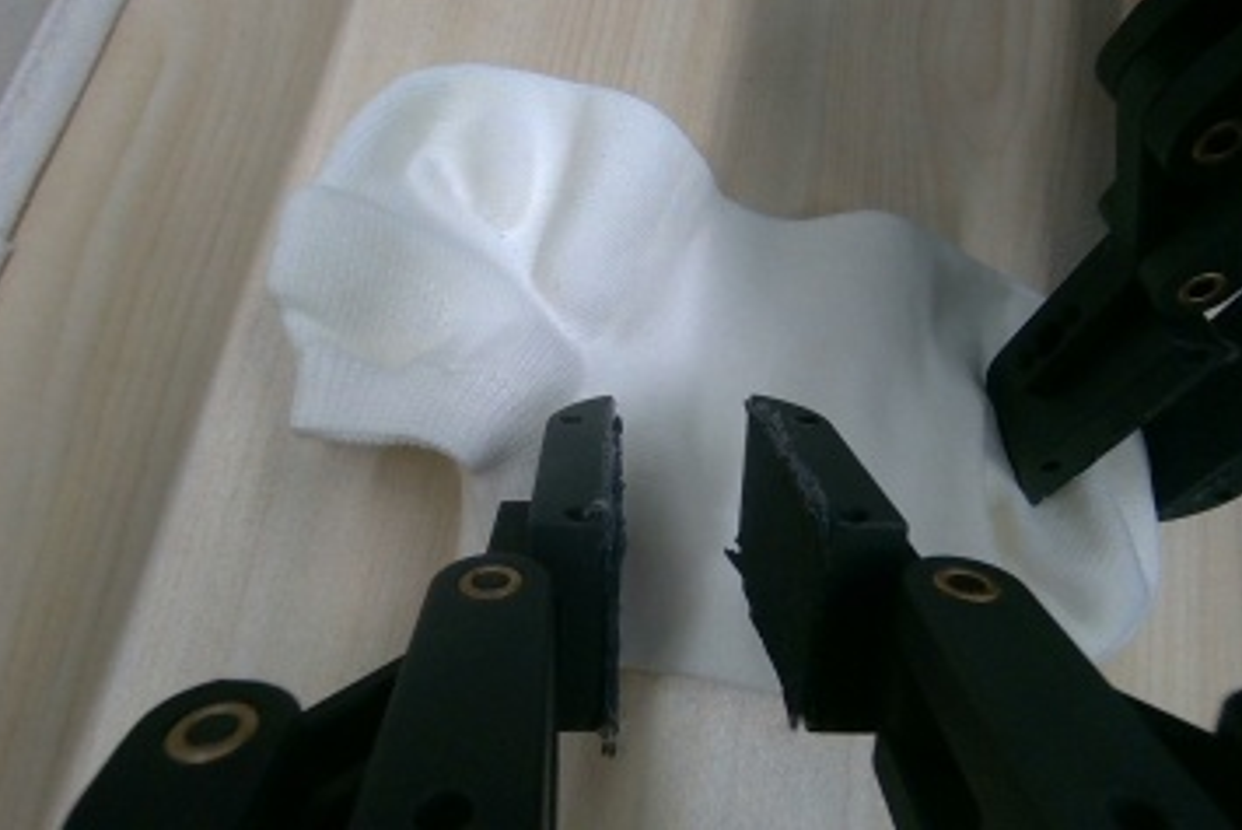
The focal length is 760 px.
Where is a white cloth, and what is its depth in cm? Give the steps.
Pixel: (526, 267)
Endpoints: (283, 223), (1143, 614)
Size in the image = √((1143 − 283)² + (614 − 223)²) = 945 px
Physical size ≈ 13.8 cm
Distance = focal length × physical size ÷ size in the image = 760 × 13.8 ÷ 945 = 11.1 cm
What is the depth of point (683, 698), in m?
0.122
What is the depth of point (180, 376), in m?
0.126
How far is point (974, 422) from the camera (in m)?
0.120
